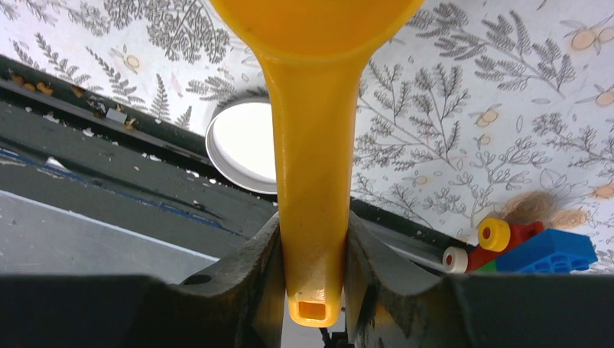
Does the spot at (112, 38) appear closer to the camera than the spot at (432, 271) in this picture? yes
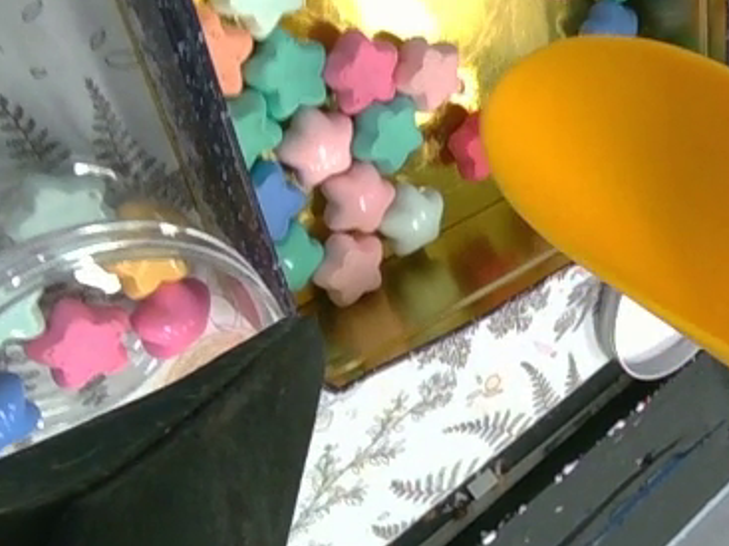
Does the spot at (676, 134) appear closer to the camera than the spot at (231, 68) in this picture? yes
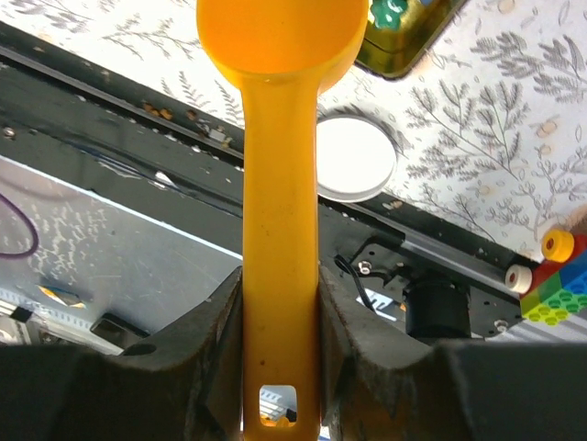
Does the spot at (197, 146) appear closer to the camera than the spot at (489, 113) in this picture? no
